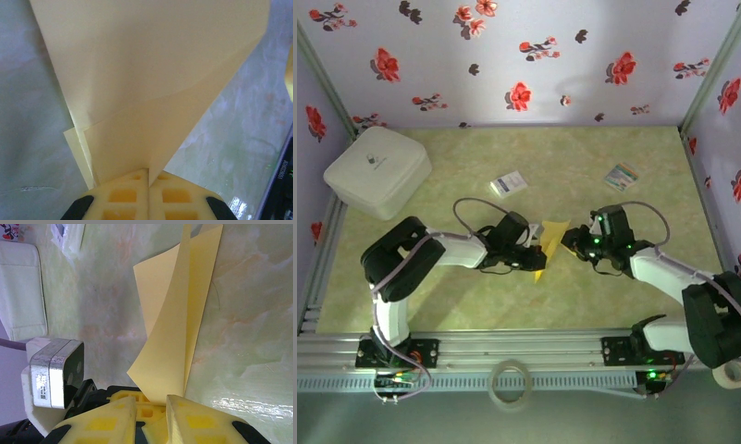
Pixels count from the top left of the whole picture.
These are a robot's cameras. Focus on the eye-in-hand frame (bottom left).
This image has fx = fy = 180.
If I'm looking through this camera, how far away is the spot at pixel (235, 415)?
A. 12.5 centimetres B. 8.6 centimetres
A.

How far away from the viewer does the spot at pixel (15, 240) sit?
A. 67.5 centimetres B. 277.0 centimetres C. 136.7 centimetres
A.

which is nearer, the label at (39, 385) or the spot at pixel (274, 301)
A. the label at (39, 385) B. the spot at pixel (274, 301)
B.

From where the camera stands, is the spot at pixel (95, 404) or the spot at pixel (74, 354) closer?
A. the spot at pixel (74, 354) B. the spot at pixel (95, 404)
A.

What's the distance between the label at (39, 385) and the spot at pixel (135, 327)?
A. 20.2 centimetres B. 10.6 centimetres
B.

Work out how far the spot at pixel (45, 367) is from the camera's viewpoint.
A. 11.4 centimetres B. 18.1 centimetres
A.

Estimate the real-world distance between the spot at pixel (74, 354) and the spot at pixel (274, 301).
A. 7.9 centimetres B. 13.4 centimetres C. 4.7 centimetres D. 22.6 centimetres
B.

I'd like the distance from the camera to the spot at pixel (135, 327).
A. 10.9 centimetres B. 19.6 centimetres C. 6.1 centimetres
B.

